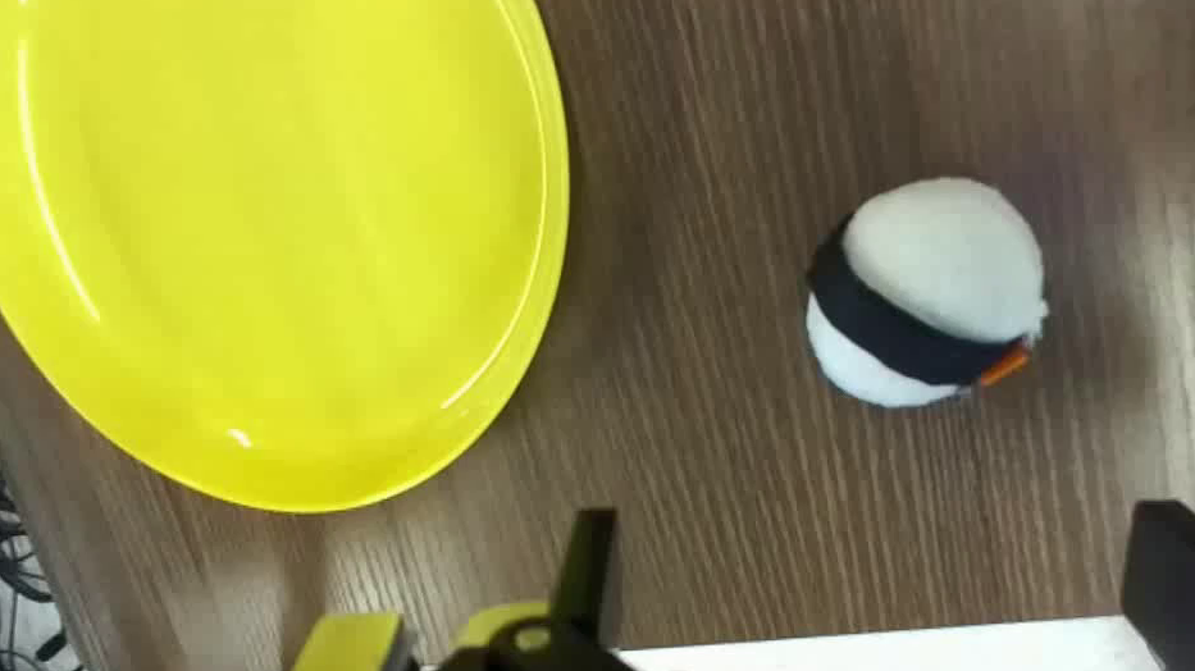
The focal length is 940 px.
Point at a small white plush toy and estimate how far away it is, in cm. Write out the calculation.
Location: (927, 273)
Opposite edges: (807, 329), (1040, 254)
Size in the image = √((1040 − 807)² + (329 − 254)²) = 245 px
Physical size ≈ 4.9 cm
Distance = focal length × physical size ÷ size in the image = 940 × 4.9 ÷ 245 = 18.8 cm
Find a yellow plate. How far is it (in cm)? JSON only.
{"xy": [256, 145], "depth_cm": 25.5}
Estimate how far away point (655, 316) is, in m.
0.238
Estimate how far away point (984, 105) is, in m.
0.203
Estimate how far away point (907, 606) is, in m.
0.241
